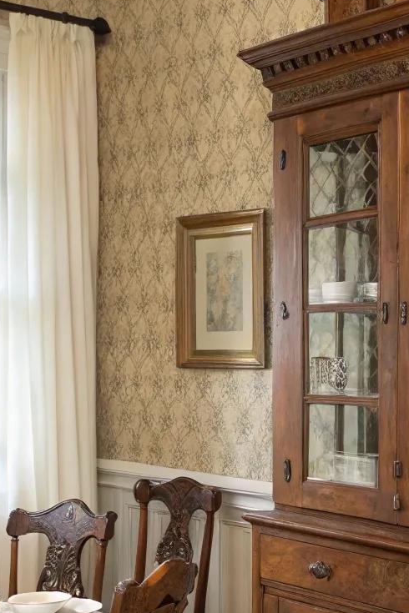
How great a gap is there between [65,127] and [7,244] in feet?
1.79

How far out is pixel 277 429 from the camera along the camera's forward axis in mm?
3037

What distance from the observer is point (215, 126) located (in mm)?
3941

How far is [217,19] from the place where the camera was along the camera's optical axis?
3962 mm

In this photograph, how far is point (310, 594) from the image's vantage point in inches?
112

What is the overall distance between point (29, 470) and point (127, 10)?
1931 mm

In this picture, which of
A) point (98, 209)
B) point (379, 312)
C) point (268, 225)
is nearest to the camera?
point (379, 312)

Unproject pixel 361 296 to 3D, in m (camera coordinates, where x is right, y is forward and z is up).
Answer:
(0.43, 2.82, 0.03)

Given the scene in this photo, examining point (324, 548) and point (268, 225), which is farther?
point (268, 225)

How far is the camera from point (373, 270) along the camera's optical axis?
2.79 metres

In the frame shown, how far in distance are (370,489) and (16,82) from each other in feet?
7.48

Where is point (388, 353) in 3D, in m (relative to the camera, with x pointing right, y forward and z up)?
(0.48, 2.69, -0.12)

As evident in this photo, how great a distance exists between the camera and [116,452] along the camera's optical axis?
4341 mm

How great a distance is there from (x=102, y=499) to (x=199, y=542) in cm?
67

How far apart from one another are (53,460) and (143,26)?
1794mm

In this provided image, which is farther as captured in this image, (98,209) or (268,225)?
(98,209)

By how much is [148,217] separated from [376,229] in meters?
1.64

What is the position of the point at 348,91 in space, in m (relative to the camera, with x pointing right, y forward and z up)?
(0.40, 2.86, 0.59)

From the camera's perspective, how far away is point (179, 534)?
3.63m

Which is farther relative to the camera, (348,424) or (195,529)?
(195,529)

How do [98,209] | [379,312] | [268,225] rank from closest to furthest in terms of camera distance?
1. [379,312]
2. [268,225]
3. [98,209]

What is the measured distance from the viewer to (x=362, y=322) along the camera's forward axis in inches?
111

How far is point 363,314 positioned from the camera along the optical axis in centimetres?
281
